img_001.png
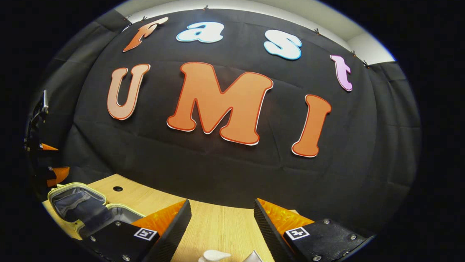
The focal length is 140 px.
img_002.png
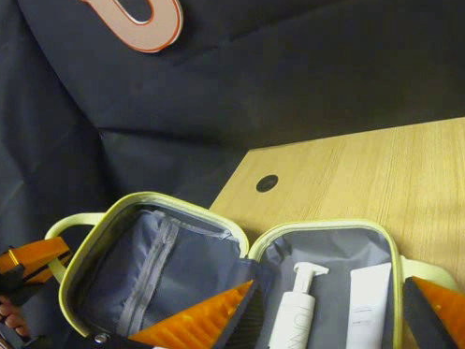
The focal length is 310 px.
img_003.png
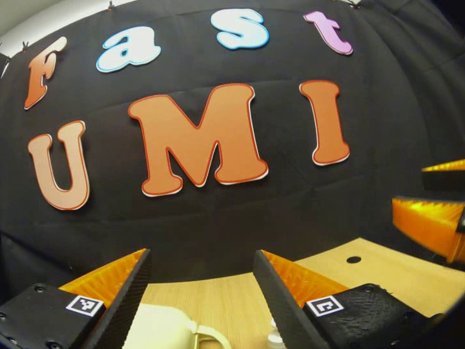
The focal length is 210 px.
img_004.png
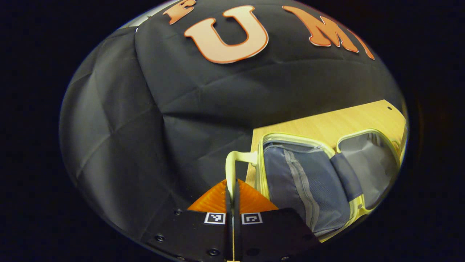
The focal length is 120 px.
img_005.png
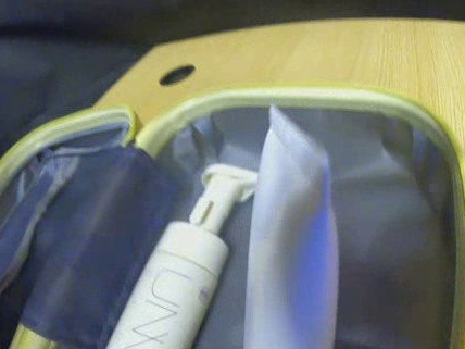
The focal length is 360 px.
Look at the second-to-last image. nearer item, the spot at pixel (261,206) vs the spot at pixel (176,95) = spot at pixel (261,206)
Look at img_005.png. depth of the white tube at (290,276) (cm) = 9.7
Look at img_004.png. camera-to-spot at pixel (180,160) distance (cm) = 58.2
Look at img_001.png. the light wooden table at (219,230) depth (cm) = 39.1
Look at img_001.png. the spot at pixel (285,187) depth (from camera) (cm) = 53.8
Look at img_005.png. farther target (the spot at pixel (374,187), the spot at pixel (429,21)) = spot at pixel (429,21)
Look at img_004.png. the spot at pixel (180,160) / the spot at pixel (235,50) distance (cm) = 65.2
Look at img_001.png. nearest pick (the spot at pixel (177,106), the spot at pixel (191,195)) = spot at pixel (177,106)
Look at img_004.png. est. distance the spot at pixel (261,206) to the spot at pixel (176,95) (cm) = 58.4
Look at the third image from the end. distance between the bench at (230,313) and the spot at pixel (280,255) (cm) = 30.8
